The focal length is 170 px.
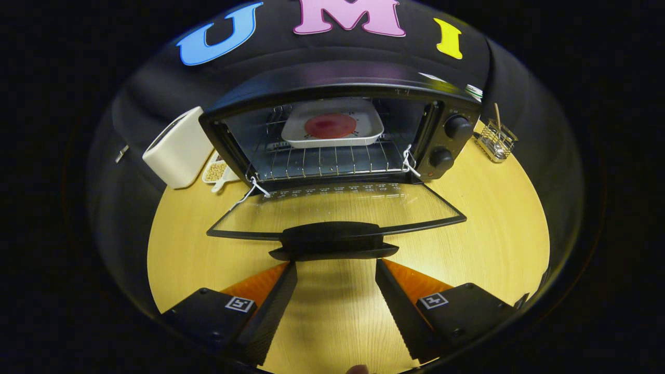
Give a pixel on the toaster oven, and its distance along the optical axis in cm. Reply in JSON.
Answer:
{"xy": [343, 85], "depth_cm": 12.0}

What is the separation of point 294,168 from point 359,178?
105 mm

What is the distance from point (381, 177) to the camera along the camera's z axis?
0.862 ft

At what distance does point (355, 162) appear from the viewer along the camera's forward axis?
0.857ft

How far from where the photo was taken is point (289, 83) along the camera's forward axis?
0.13 meters

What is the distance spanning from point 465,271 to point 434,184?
194 mm

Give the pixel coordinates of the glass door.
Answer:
(337, 208)

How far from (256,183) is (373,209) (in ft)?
0.64

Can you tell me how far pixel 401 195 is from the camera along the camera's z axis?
273 mm

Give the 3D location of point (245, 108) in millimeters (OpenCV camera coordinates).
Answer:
(-90, -96, 130)

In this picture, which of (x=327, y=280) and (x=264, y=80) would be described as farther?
(x=327, y=280)

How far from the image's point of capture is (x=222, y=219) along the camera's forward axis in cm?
27.0

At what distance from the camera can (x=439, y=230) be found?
234 mm

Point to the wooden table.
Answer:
[493, 234]

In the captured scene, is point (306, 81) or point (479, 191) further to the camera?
point (479, 191)

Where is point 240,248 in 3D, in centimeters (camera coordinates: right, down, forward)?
(-16.4, 10.5, 24.1)

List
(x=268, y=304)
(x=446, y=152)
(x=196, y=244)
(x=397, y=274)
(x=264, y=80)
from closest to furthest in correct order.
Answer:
(x=268, y=304)
(x=397, y=274)
(x=264, y=80)
(x=446, y=152)
(x=196, y=244)

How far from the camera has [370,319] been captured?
0.558 feet

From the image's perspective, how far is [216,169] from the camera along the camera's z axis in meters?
0.33

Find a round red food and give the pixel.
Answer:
[330,125]

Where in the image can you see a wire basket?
(496, 141)

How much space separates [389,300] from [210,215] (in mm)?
352

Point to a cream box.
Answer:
(179, 148)
